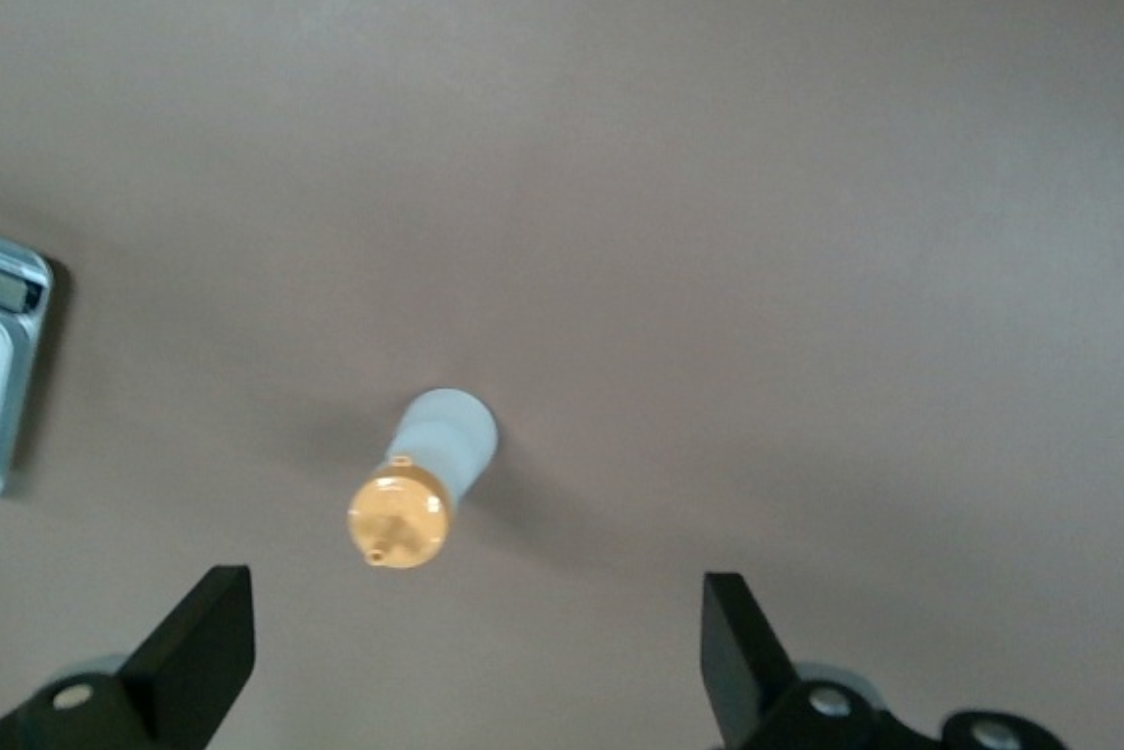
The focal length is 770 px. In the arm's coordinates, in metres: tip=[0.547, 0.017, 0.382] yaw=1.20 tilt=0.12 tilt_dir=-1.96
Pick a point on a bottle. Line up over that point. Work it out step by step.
Bottle: at (443, 445)
Where the gripper would land: (578, 331)
Gap right in the picture ≈ -0.078 m
Gap up in the picture ≈ -0.057 m
Picture right, in the arm's axes = (cos(yaw), sin(yaw)) = (cos(1.20), sin(1.20)) = (0.362, 0.932)
Picture up, in the arm's axes = (-sin(yaw), cos(yaw)) = (-0.932, 0.362)
Move = gap right × picture right + gap up × picture up = -0.078 × (0.362, 0.932) + (-0.057) × (-0.932, 0.362) = (0.025, -0.093) m
New position = tip + move = (0.547, 0.017) + (0.025, -0.093) = (0.572, -0.076) m
Length of the move = √(0.025² + (-0.093)²) = 0.096 m
Lined up to begin with (within 0.02 m)? 0.096 ≥ 0.02, so no
